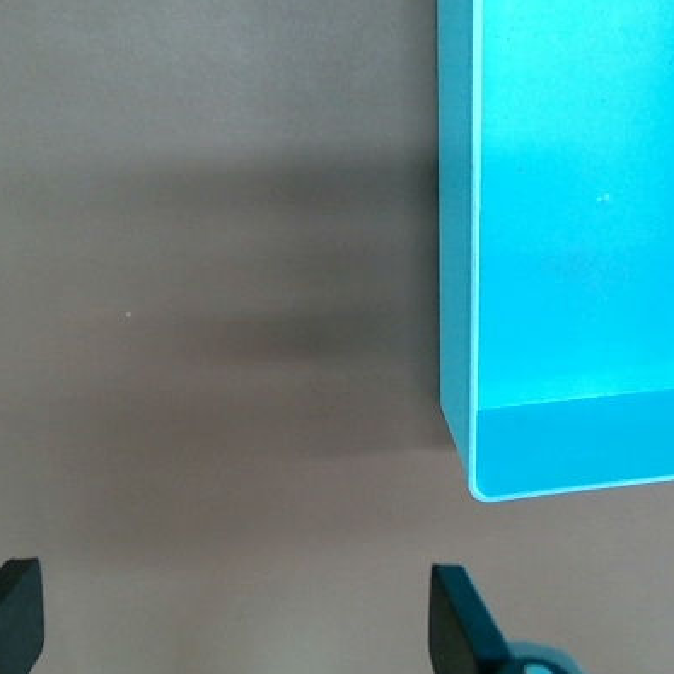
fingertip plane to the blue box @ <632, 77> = 28.0 centimeters
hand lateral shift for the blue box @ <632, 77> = Right 23.6 centimeters
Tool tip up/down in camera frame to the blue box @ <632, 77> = Up
